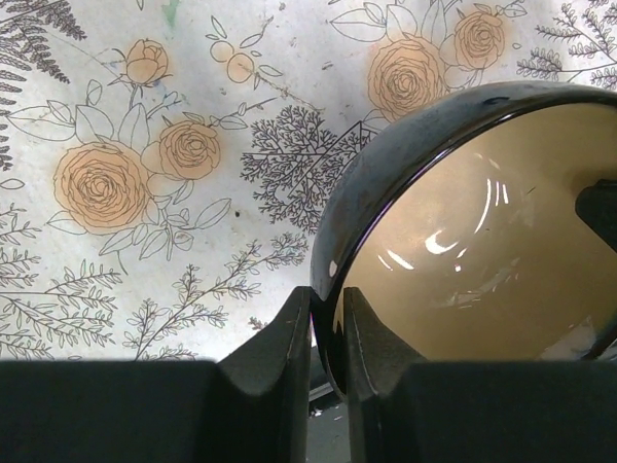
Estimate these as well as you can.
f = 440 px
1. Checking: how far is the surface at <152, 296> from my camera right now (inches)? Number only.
8.4
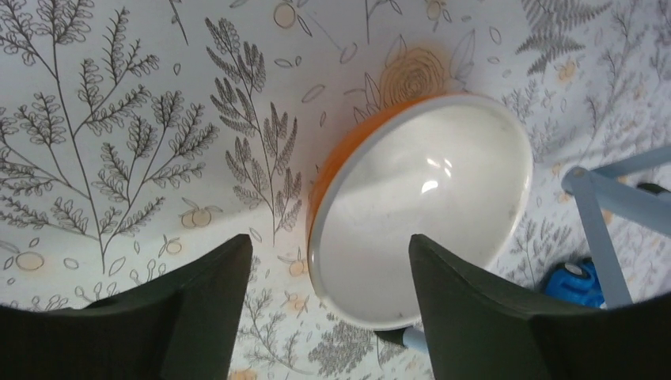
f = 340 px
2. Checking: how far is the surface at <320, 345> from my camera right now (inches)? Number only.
9.6
